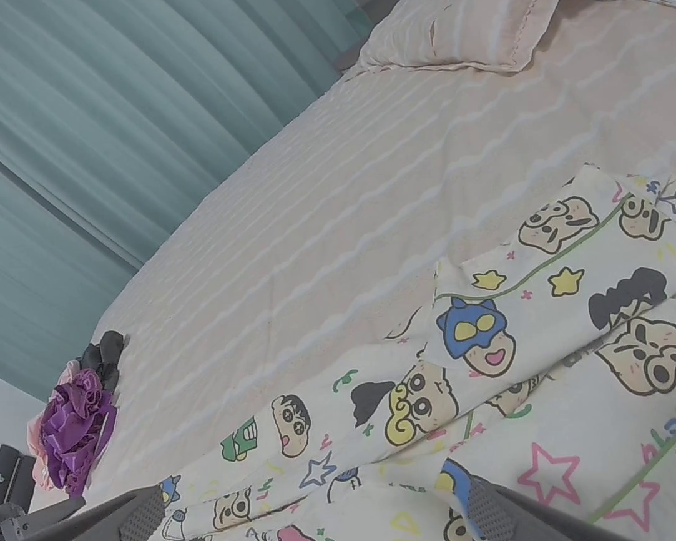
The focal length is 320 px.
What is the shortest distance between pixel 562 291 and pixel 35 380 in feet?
9.275

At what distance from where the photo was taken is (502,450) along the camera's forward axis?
112 millimetres

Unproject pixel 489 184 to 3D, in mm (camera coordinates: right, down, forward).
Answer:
(134, -79, 277)

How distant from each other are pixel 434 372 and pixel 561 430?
0.231 feet

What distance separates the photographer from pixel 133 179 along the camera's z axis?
4.466ft

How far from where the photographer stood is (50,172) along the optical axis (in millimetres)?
1194

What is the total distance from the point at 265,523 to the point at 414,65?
31.41 inches

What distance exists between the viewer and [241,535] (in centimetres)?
16.0

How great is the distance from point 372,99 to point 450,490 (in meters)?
0.729

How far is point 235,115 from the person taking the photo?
4.512 feet

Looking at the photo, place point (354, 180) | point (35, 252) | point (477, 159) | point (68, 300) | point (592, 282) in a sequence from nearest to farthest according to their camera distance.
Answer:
point (592, 282) < point (477, 159) < point (354, 180) < point (35, 252) < point (68, 300)

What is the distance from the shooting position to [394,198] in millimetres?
356

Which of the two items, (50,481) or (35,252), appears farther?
(35,252)

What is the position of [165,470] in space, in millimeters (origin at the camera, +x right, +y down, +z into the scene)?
(-192, 217, 283)

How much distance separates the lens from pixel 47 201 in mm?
1245

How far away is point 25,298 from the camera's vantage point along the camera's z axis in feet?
4.632

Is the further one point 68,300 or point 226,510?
point 68,300

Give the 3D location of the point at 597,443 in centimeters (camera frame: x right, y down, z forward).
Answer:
(10.1, 6.0, 9.3)

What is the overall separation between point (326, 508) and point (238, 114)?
1552mm

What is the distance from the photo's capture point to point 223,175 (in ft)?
4.864

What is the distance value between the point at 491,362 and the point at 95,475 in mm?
611

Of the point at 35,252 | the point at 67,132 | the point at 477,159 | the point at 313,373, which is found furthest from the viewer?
the point at 35,252
